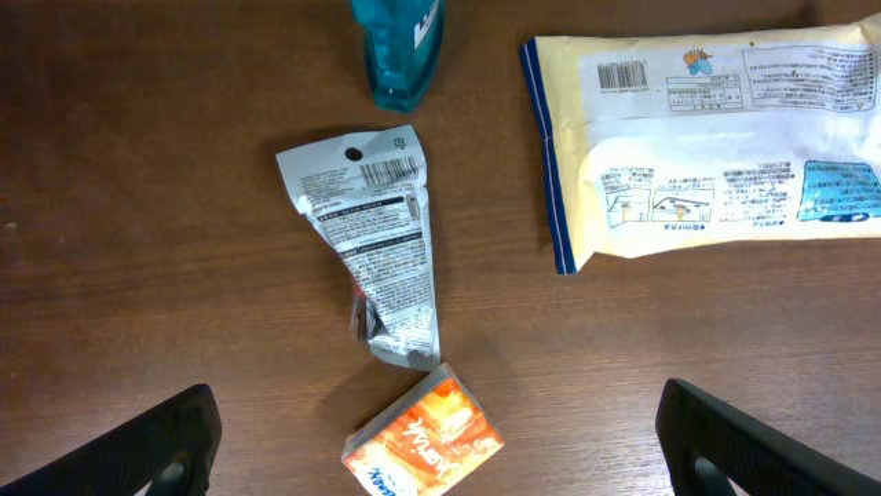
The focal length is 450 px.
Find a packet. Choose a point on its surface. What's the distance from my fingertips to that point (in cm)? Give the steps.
Where the fingertips would meet: at (437, 406), depth: about 9.5 cm
Packet: at (710, 131), depth: about 24.0 cm
Forward = object depth - fingertip depth = 24.0 - 9.5 = 14.5 cm
Right of the fingertips: about 14.7 cm
Down from the fingertips: about -9.7 cm
Distance = sqrt(forward^2 + right^2 + down^2) = sqrt(14.5^2 + 14.7^2 + (-9.7)^2) = 22.8 cm
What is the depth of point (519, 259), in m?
0.27
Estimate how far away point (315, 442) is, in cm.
26.1
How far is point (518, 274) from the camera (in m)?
0.27
